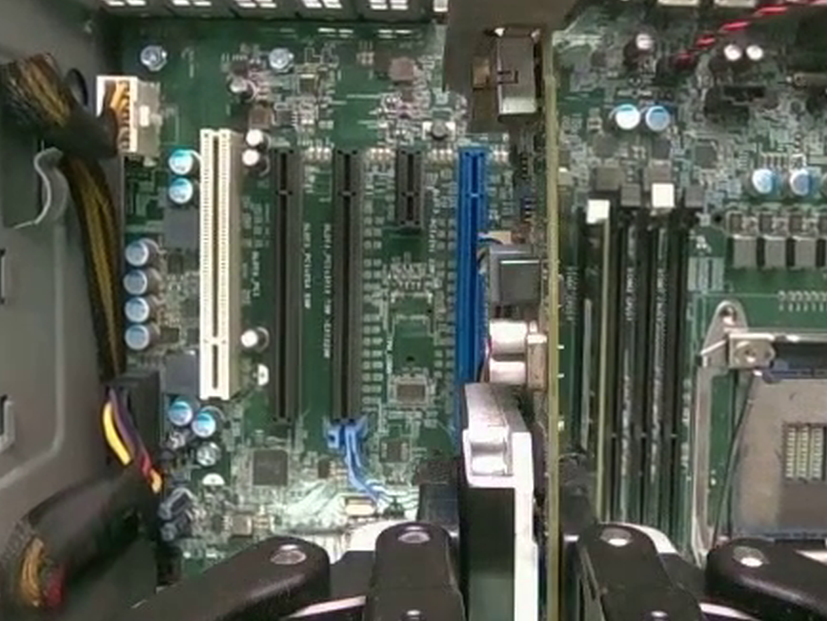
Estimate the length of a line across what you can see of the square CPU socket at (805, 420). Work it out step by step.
Physical span ~ 7.5 cm
Edge pixels: (805, 330), (805, 541)
Apparent span = 541 - 330 = 211 px
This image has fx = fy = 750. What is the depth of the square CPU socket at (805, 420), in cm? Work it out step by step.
Depth = focal length * physical span / apparent span = 750 * 7.5 / 211 = 26.7 cm
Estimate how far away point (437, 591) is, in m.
0.09
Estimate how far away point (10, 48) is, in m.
0.20
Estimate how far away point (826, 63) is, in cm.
25.5
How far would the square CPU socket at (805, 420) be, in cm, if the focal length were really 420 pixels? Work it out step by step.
Depth = focal length * physical span / apparent span = 420 * 7.5 / 211 = 14.9 cm
